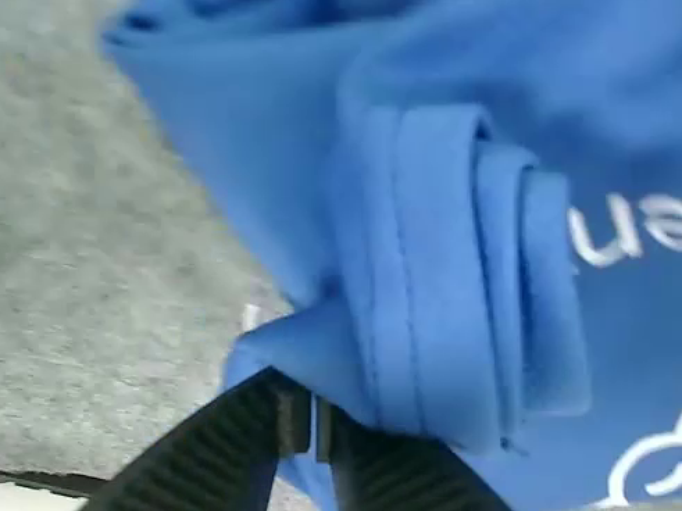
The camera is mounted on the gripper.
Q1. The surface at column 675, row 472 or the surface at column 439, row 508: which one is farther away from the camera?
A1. The surface at column 675, row 472.

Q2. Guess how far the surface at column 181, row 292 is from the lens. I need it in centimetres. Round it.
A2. About 17 centimeters.

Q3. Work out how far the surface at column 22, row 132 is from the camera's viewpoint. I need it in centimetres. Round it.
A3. About 15 centimeters.

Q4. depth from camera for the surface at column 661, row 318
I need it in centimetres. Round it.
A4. About 13 centimeters.

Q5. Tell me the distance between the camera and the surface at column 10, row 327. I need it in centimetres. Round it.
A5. About 18 centimeters.

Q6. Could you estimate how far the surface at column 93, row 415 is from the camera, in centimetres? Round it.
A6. About 21 centimeters.

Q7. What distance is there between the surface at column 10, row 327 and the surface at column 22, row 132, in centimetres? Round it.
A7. About 7 centimeters.

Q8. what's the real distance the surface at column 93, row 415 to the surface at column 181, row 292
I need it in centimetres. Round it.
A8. About 7 centimeters.

